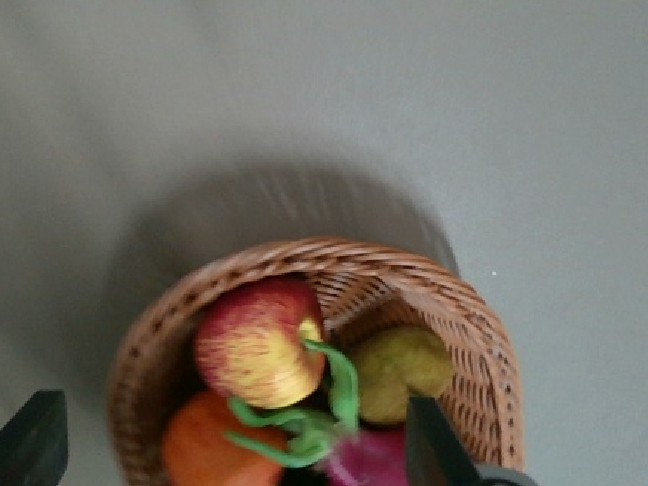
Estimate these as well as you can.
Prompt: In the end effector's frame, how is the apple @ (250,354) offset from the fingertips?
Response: Left by 0.2 cm, down by 2.3 cm and forward by 13.1 cm

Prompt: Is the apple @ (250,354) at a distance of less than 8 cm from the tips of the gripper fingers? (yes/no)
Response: No

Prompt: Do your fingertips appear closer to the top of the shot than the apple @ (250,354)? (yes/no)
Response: No

